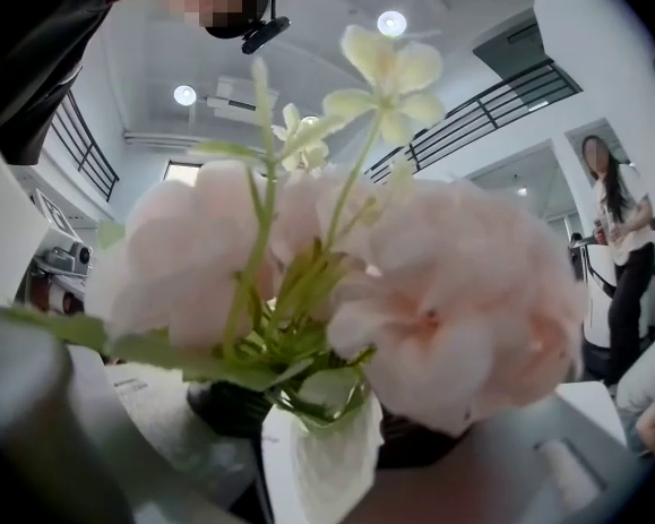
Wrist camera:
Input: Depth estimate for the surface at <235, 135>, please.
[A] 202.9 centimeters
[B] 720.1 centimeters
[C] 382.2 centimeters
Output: [C]
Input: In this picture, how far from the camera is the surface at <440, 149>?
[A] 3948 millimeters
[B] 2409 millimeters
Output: [B]
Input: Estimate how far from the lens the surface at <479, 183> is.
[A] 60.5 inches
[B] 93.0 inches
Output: [B]
